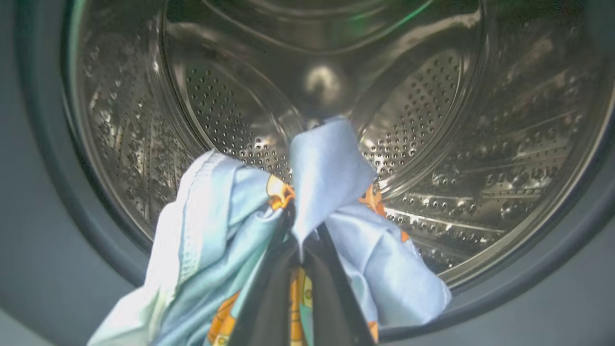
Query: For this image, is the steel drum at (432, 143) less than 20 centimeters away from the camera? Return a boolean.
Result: False
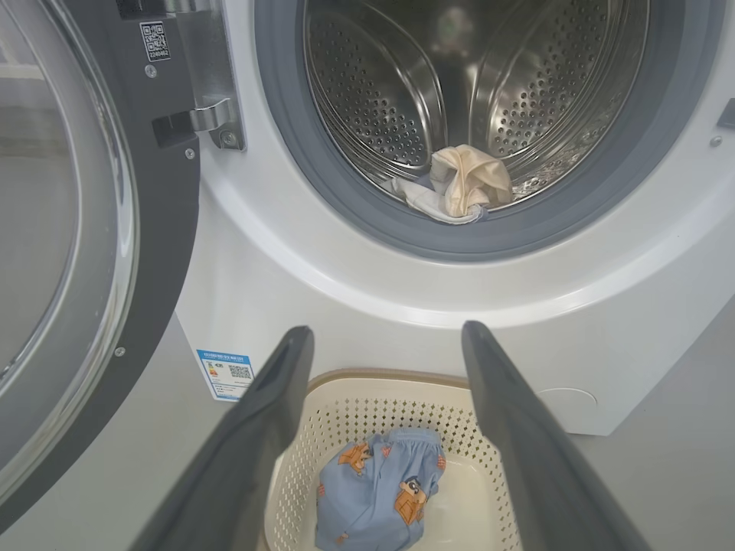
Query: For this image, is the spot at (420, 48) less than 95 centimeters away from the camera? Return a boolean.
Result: True
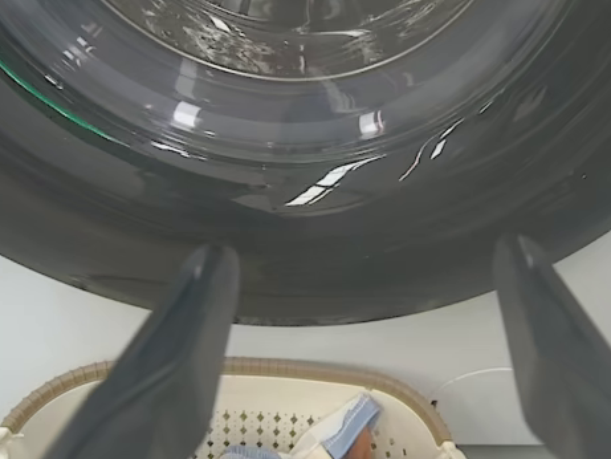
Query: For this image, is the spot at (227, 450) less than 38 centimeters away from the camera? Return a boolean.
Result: False
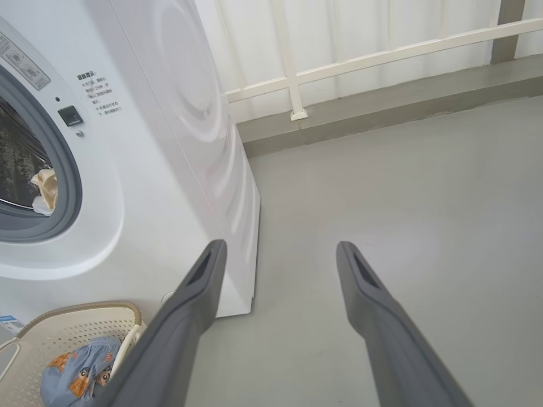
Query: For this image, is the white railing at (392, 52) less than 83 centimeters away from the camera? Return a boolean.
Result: False
